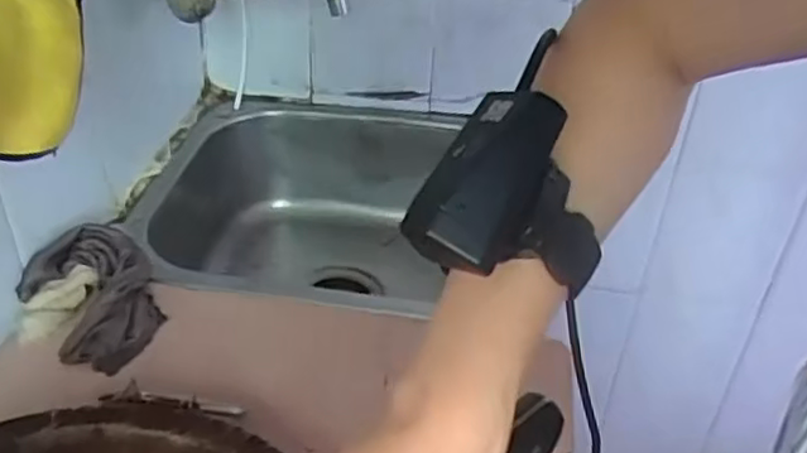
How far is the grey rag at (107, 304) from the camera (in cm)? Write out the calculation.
Opposite edges: (54, 238), (136, 357)
True size ≈ 12.0 cm
Size in pixels = √((136 - 54)² + (357 - 238)²) = 145 px
Focal length ≈ 770 px
Distance from the camera = focal length × true size / size in pixels = 770 × 12.0 / 145 = 63.7 cm
